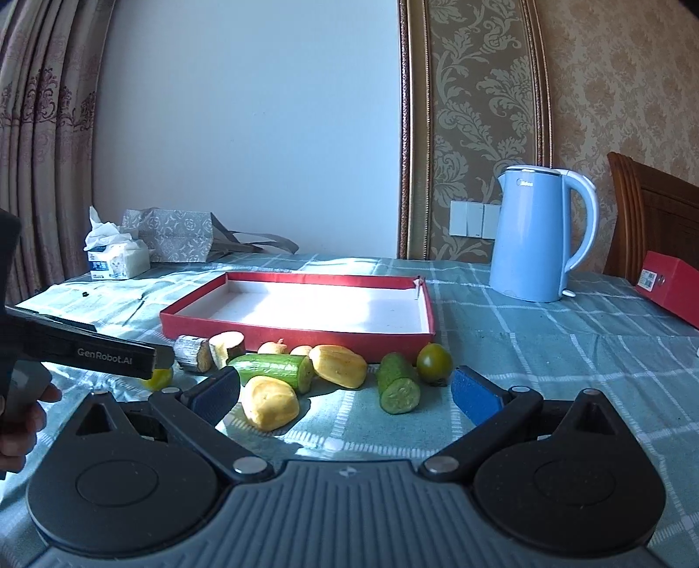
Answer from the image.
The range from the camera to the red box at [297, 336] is thirty-two centimetres.
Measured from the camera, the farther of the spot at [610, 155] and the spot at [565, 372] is the spot at [610, 155].
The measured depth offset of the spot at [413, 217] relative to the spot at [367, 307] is thirty-four centimetres.
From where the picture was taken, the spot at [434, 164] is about seventy-six centimetres away.
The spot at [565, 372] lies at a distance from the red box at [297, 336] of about twenty-nine centimetres.
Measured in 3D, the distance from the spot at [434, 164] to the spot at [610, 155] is fifty-eight centimetres.
